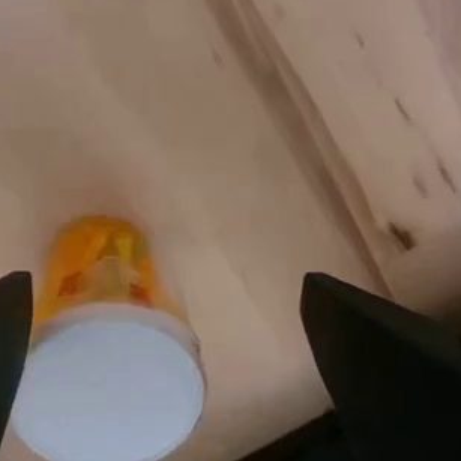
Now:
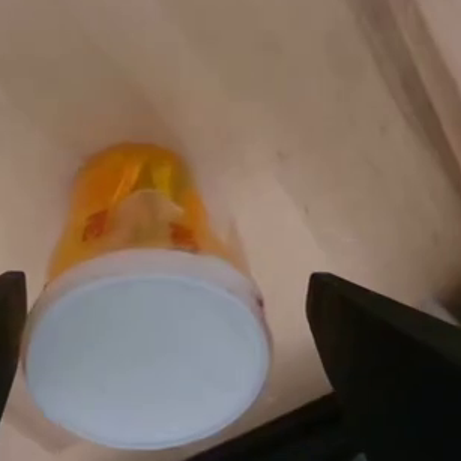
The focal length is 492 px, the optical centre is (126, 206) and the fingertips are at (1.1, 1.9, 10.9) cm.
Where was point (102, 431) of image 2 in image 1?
[70, 456]
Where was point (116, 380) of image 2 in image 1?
[83, 413]
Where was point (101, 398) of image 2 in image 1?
[71, 429]
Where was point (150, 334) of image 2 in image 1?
[109, 373]
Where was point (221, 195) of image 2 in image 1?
[171, 265]
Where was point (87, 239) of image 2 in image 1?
[62, 295]
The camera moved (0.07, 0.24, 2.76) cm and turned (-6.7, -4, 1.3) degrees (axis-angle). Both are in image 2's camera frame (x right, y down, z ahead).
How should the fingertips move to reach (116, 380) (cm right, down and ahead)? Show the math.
Match in image 1: (83, 413)
Lens distortion: small
Corrected for the turn = (83, 413) rotated by (6.7, 4, -1.3) degrees = (122, 348)
Parallax in y = 348 - 380 = -32 px
Pixels from centre = 348 - 206 = 142 px
Depth = (focal length * move down - pixels from centre * move ahead) / parallax = (492 * 0.24 - 142 * 2.76) / (-32) = (118.08 - 391.92) / (-32) = -273.84 / (-32) = 8.6 cm
Right of the camera = (x - centre x) * depth / focal length = (116 - 126) * 8.6 / 492 = -0.2 cm
Down from the camera = (y - centre y) * depth / focal length = (380 - 206) * 8.6 / 492 = 3.0 cm
From the fingertips = (right, down, depth) - fingertips = (-0.2, 3.0, 8.6) - (1.1, 1.9, 10.9) = (-1.3, 1.1, -2.3) cm
Between the fingers? maybe
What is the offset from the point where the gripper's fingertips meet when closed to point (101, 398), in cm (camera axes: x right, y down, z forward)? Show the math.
Match in image 1: (71, 429)
Lens distortion: small
Corrected for the turn = (71, 429) rotated by (6.7, 4, -1.3) degrees = (111, 363)
Parallax in y = 363 - 398 = -35 px
Pixels from centre = 363 - 206 = 157 px
Depth = (focal length * move down - pixels from centre * move ahead) / parallax = (492 * 0.24 - 157 * 2.76) / (-35) = (118.08 - 433.32) / (-35) = -315.24 / (-35) = 9.0 cm
Right of the camera = (x - centre x) * depth / focal length = (101 - 126) * 9.0 / 492 = -0.5 cm
Down from the camera = (y - centre y) * depth / focal length = (398 - 206) * 9.0 / 492 = 3.5 cm
From the fingertips = (right, down, depth) - fingertips = (-0.5, 3.5, 9.0) - (1.1, 1.9, 10.9) = (-1.6, 1.6, -1.9) cm
Between the fingers? yes
